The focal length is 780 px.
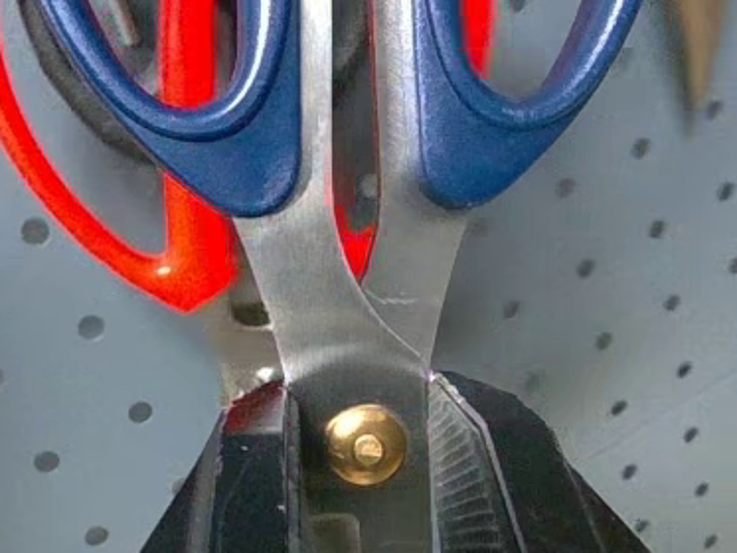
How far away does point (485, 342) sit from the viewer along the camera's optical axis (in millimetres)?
209

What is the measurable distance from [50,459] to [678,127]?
0.178 metres

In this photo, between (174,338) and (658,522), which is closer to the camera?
(174,338)

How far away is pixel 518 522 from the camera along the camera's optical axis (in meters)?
0.070

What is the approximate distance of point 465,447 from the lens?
0.277ft

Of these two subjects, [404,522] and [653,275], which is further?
[653,275]

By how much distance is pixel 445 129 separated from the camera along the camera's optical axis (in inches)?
3.35

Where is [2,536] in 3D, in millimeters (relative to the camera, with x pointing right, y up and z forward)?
(-86, -61, 172)

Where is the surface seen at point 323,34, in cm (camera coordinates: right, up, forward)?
(-0.5, 2.5, 8.4)

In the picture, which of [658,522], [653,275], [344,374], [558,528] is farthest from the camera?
[658,522]

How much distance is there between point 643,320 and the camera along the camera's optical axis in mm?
228

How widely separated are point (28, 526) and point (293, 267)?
0.412ft

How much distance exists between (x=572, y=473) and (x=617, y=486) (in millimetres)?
187

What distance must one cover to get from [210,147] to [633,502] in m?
0.217

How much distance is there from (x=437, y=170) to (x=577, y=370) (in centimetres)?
15.1

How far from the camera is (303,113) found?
85 millimetres

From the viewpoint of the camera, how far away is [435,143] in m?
0.085

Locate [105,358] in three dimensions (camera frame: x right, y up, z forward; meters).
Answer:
(-0.059, -0.018, 0.170)

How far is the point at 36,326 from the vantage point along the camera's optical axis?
6.37 inches

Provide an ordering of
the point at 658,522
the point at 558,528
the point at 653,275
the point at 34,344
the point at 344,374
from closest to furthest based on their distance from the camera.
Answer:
the point at 558,528 → the point at 344,374 → the point at 34,344 → the point at 653,275 → the point at 658,522

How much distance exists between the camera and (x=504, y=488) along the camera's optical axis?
74mm

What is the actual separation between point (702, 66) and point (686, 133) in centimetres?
1.7

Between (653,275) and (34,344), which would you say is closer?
(34,344)
